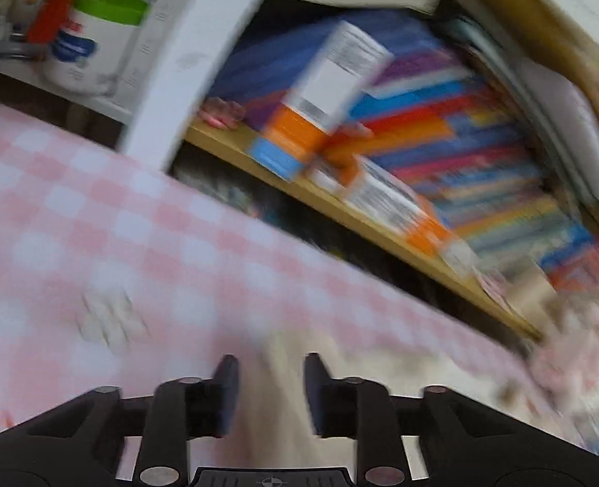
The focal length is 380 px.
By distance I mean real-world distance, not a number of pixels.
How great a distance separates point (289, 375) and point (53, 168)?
0.22 meters

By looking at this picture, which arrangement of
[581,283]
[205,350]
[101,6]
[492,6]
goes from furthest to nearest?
[581,283]
[492,6]
[101,6]
[205,350]

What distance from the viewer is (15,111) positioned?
0.25m

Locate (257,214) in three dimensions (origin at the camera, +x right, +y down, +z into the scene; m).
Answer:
(-0.043, -0.030, 0.396)

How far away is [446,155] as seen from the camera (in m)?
0.41

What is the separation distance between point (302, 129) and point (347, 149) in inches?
3.79

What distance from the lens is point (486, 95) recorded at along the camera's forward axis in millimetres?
373

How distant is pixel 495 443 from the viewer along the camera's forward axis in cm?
6.3

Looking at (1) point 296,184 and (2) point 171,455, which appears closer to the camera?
(2) point 171,455

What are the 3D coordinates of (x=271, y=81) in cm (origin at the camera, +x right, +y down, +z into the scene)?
(-2.5, -15.5, 34.3)

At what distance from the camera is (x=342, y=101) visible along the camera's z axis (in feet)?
0.97

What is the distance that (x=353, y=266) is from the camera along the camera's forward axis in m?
0.42

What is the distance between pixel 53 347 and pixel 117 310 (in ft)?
0.15

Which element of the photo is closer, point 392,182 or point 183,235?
point 183,235

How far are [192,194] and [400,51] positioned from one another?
24.6 centimetres

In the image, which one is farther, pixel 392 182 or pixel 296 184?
pixel 392 182

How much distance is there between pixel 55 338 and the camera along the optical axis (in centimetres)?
15.9

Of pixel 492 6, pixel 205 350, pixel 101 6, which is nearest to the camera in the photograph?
pixel 205 350

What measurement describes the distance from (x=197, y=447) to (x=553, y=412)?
0.57 metres

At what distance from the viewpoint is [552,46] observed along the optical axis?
0.28 metres

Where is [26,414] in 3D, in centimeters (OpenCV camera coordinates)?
(-11.9, 7.3, 12.4)

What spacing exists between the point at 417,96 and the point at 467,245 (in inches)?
8.36

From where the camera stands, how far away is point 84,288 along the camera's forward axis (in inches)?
7.49
